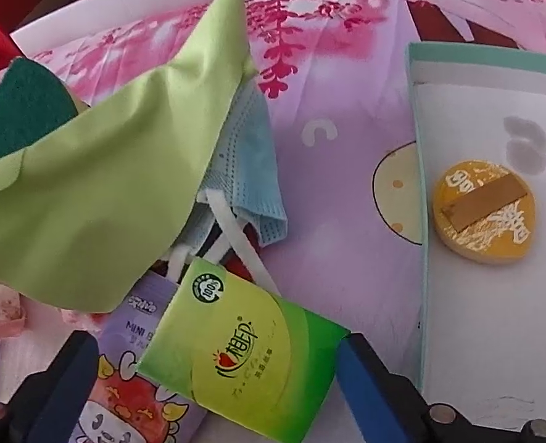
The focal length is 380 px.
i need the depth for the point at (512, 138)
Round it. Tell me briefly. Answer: Looks like 7 inches.
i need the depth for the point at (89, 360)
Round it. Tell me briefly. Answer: Looks like 4 inches.
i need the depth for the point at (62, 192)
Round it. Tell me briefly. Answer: Looks like 5 inches.
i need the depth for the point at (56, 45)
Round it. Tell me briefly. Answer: Looks like 16 inches.
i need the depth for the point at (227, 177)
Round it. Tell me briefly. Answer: Looks like 6 inches.
